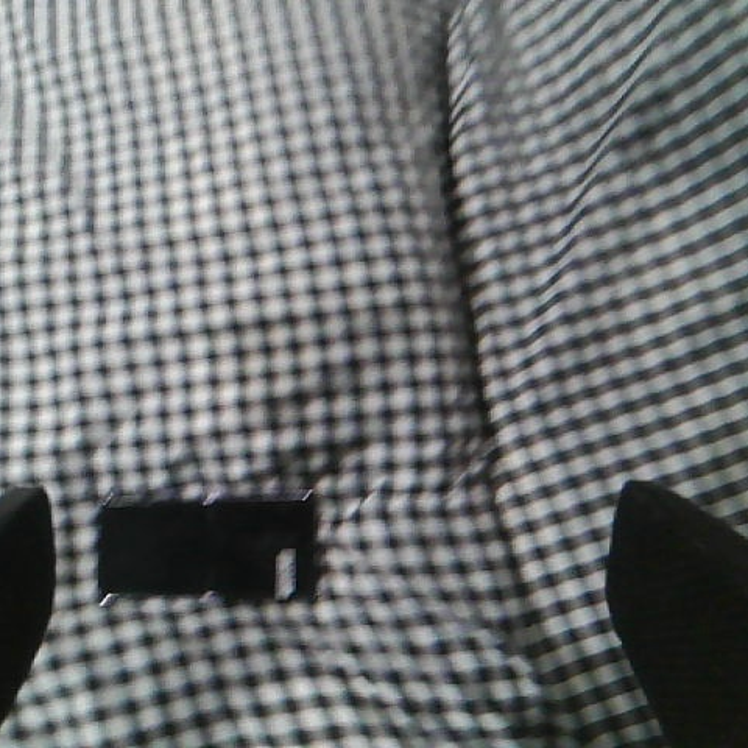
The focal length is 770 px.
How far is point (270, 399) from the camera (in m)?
0.560
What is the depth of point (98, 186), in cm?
63.4
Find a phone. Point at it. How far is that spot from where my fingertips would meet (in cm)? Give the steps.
Where the fingertips would meet: pixel (338, 541), depth: about 12.0 cm
Phone: pixel (206, 549), depth: about 56.5 cm
Forward = object depth - fingertip depth = 56.5 - 12.0 = 44.5 cm
Right of the fingertips: about -9.6 cm
Down from the fingertips: about 11.7 cm
Distance = sqrt(forward^2 + right^2 + down^2) = sqrt(44.5^2 + (-9.6)^2 + 11.7^2) = 47.0 cm
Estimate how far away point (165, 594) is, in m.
0.563
